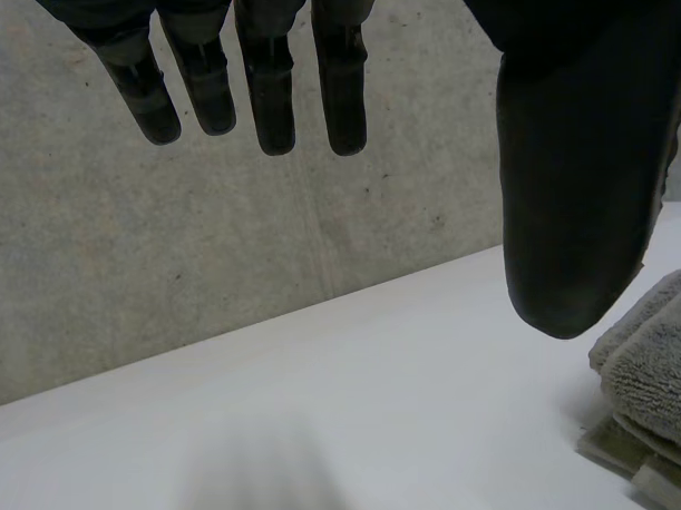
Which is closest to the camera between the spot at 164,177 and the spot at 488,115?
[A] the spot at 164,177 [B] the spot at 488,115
A
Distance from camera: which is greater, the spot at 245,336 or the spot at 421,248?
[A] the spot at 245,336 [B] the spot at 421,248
B
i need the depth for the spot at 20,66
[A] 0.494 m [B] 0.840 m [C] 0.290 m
A
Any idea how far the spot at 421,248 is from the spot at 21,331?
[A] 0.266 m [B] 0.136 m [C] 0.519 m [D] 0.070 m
C
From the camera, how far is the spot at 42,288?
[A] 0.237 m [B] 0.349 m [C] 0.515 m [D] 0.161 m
C
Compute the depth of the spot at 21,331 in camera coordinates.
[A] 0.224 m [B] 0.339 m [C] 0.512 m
C
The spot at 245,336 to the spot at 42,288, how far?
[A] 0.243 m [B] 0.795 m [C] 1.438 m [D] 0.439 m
A
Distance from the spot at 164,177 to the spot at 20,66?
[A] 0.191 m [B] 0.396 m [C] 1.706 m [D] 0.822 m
A
